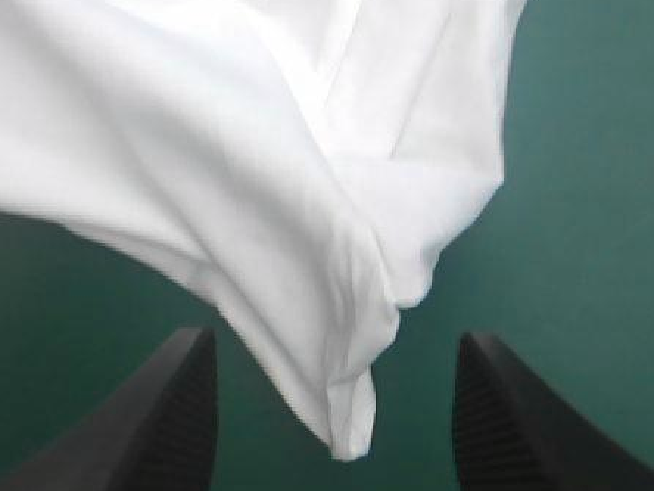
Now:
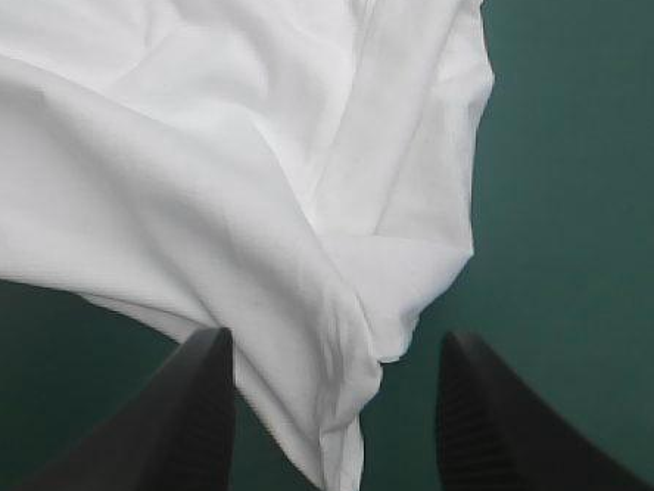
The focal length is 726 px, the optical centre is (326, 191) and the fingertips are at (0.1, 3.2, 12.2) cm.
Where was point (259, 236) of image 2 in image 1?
[259, 159]
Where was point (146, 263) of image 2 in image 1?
[133, 189]
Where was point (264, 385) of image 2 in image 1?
[265, 329]
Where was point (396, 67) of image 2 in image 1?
out of view
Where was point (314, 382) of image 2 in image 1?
[321, 327]
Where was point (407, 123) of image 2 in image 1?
[433, 23]
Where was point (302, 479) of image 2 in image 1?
[307, 432]
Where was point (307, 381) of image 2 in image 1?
[313, 325]
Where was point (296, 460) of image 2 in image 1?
[301, 412]
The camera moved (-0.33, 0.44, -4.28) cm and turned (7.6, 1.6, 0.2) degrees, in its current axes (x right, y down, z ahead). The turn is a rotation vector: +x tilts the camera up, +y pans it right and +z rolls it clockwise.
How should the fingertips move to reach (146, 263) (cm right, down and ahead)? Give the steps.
Same point in image 1: (133, 189)
Lens distortion: small
With the camera's turn undone = (133, 189) rotated by (-7.6, -1.6, -0.2) degrees = (109, 287)
Disparity in x = 109 − 146 = -37 px
Pixels from centre = 109 − 326 = -217 px
Depth = (focal length × move right − pixels from centre × move ahead) / disparity = (726 × (-0.33) − (-217) × (-4.28)) / (-37) = (-239.58 − 928.76) / (-37) = -1168.34 / (-37) = 31.6 cm
Right of the camera = (x − centre x) × depth / focal length = (146 − 326) × 31.6 / 726 = -7.8 cm
Down from the camera = (y − centre y) × depth / focal length = (263 − 191) × 31.6 / 726 = 3.1 cm
From the fingertips = (right, down, depth) − fingertips = (-7.8, 3.1, 31.6) − (0.1, 3.2, 12.2) = (-7.9, -0.1, 19.4) cm
Is that point where the fingertips would close? no
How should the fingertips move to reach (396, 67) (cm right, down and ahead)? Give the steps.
Same point in image 1: out of view, so can't triangulate
Estimated depth ≈ 31.5 cm
Right of the camera = (x − centre x) × depth / focal length = (396 − 326) × 31.5 / 726 = 3.0 cm
Down from the camera = (y − centre y) × depth / focal length = (67 − 191) × 31.5 / 726 = -5.4 cm
From the fingertips = (right, down, depth) − fingertips = (3.0, -5.4, 31.5) − (0.1, 3.2, 12.2) = (2.9, -8.6, 19.3) cm
Is that point where the fingertips would close? no
